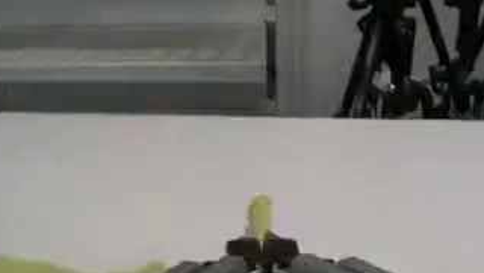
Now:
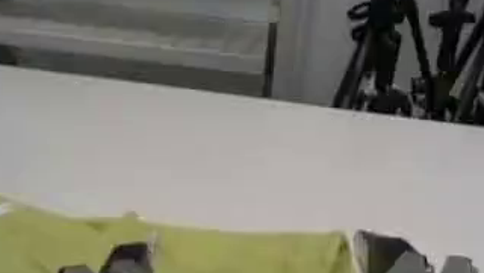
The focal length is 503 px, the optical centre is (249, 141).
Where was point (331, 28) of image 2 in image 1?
[333, 21]
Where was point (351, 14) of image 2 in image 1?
[353, 3]
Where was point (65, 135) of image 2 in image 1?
[33, 200]
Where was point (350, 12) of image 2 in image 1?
[351, 2]
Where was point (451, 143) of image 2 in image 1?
out of view
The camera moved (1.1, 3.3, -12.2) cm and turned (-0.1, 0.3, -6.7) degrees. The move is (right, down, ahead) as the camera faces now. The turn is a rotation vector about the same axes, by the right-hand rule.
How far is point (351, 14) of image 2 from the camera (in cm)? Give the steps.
Same point in image 1: (353, 3)
Lens distortion: small
Corrected for the turn = (353, 3) rotated by (0.1, -0.3, 6.7) degrees = (366, 15)
Disparity in x = 366 - 351 = 15 px
Pixels from centre = 366 - 249 = 117 px
Depth = (focal length * move right - pixels from centre * move ahead) / disparity = (503 * 1.1 - 117 * (-12.2)) / 15 = (553.3 - (-1427.4)) / 15 = 1980.7 / 15 = 132.0 cm
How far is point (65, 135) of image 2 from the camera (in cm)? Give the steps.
Same point in image 1: (33, 200)
Lens distortion: small
Corrected for the turn = (33, 200) rotated by (0.1, -0.3, 6.7) degrees = (25, 173)
Disparity in x = 25 - 65 = -40 px
Pixels from centre = 25 - 249 = -224 px
Depth = (focal length * move right - pixels from centre * move ahead) / disparity = (503 * 1.1 - (-224) * (-12.2)) / (-40) = (553.3 - 2732.8) / (-40) = -2179.5 / (-40) = 54.5 cm
